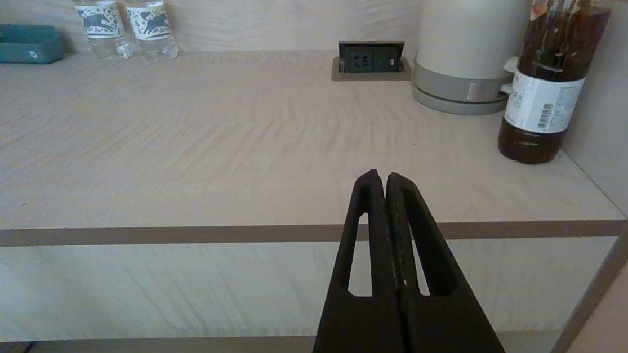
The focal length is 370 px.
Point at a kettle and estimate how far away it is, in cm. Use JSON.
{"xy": [470, 52], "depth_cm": 42.8}
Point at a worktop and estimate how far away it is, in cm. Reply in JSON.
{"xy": [222, 143], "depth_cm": 42.3}
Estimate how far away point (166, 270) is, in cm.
32.4
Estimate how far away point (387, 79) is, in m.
0.580
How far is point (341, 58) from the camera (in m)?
0.613
